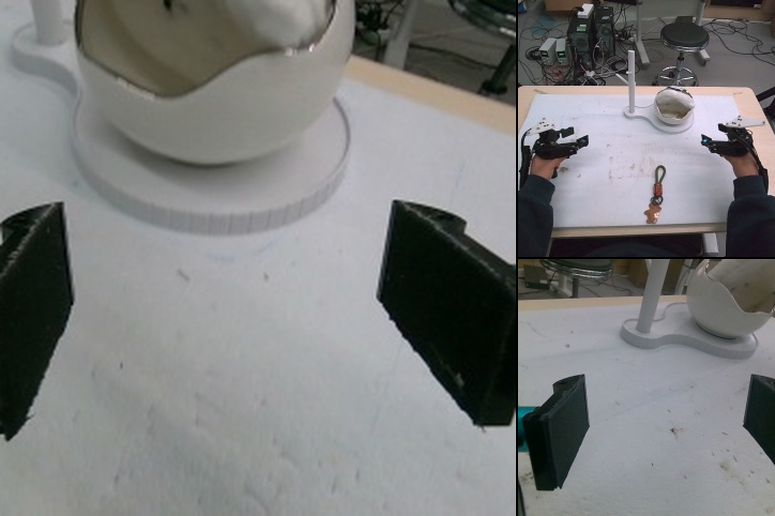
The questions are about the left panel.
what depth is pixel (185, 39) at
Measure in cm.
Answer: ~24.1 cm.
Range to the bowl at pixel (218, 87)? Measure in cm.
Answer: ~18.6 cm.
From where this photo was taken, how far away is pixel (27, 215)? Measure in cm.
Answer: ~9.4 cm.
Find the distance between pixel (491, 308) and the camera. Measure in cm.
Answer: ~8.5 cm.
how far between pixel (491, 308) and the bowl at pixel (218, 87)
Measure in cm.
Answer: ~13.9 cm.
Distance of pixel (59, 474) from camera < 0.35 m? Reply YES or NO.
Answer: YES.
